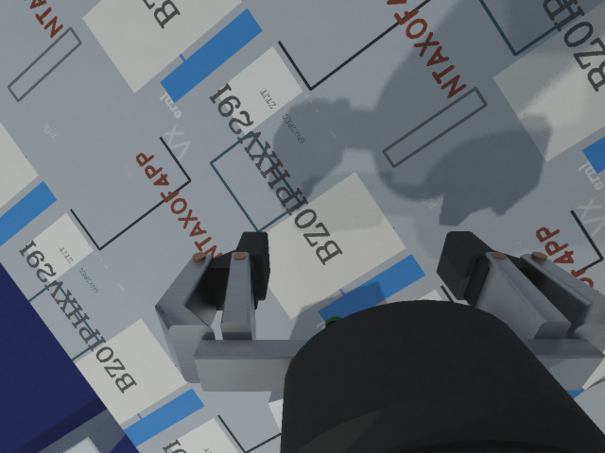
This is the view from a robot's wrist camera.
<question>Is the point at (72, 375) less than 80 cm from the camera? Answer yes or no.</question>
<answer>No.</answer>
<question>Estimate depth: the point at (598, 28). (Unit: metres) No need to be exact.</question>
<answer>0.13 m.</answer>
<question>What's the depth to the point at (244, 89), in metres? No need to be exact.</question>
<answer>0.15 m.</answer>
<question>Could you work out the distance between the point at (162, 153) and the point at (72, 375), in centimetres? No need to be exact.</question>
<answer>141 cm.</answer>
